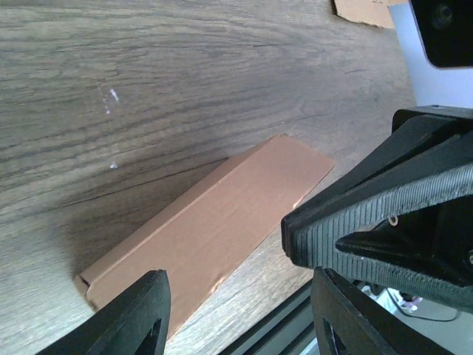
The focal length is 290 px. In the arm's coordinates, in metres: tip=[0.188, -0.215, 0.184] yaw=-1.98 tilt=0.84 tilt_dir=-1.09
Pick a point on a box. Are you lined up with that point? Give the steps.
Box: at (202, 236)
Where the gripper would land, going straight down: (159, 265)
Gap right in the picture ≈ 0.024 m
Gap up in the picture ≈ 0.016 m
Picture right, in the arm's axes = (cos(yaw), sin(yaw)) = (cos(-1.98), sin(-1.98)) = (-0.398, -0.917)
Picture up, in the arm's axes = (-sin(yaw), cos(yaw)) = (0.917, -0.398)
Move = gap right × picture right + gap up × picture up = 0.024 × (-0.398, -0.917) + 0.016 × (0.917, -0.398) = (0.005, -0.028) m
Target = tip + move = (0.188, -0.215) + (0.005, -0.028) = (0.193, -0.243) m
Length of the move = √(0.005² + (-0.028)²) = 0.028 m
Lined up (within 0.02 m)? 0.028 ≥ 0.02, so no
